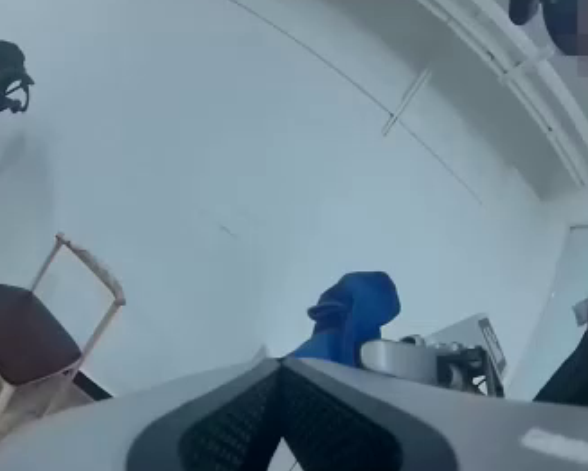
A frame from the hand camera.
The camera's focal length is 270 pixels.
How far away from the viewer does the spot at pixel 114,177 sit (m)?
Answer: 1.15 m
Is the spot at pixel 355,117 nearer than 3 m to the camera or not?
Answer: Yes
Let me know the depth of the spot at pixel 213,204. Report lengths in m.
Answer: 1.25 m
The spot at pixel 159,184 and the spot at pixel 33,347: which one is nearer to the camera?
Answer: The spot at pixel 33,347
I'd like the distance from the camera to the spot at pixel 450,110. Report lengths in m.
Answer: 1.59 m
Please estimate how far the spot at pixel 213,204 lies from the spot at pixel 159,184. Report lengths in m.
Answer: 0.28 m
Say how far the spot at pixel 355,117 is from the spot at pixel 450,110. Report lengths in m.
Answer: 0.73 m
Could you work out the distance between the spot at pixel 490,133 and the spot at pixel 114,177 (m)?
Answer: 2.38 m
